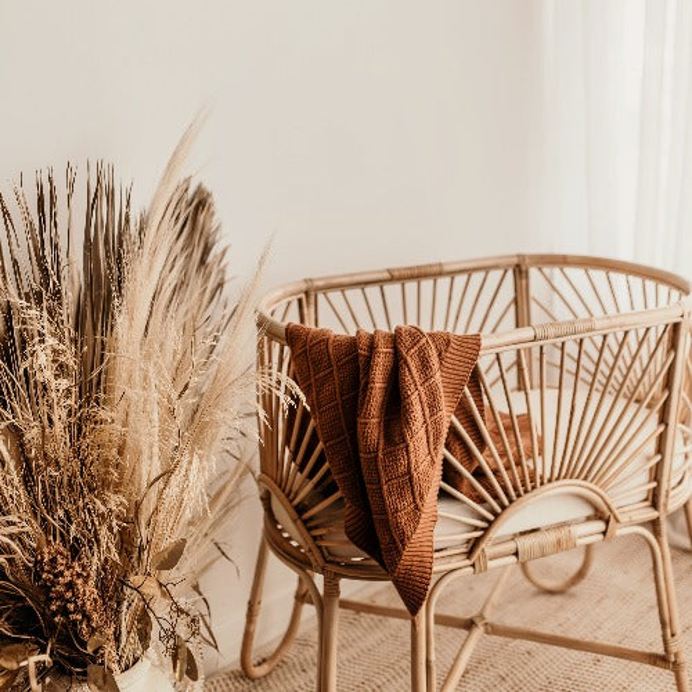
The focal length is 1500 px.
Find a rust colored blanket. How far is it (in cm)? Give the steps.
Position in the image: (389, 432)
Edge pixels: (375, 332), (411, 612)
Size in the image = sqrt((411 - 375)^2 + (612 - 332)^2) = 282 px
Real size: about 40.0 cm
Depth = focal length * real size / size in the image = 1500 * 40.0 / 282 = 212.8 cm
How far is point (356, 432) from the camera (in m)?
2.163
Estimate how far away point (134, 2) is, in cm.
241.5
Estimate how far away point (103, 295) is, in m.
2.284
